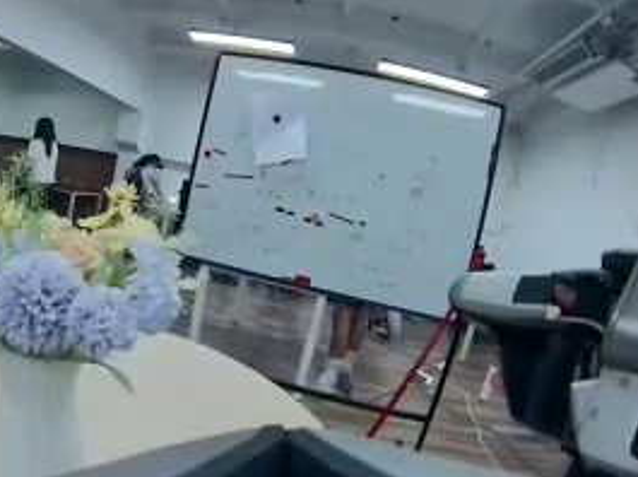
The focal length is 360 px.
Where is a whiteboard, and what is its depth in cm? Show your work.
Pixel: (345, 189)
Edge pixels: (197, 151), (484, 214)
Span in pixels = √((484 - 197)² + (214 - 151)²) = 294 px
Actual span ≈ 115.9 cm
Distance = focal length × actual span / span in pixels = 360 × 115.9 / 294 = 141.9 cm
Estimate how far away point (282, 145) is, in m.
1.384
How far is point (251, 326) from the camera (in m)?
3.262
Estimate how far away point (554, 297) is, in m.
0.176
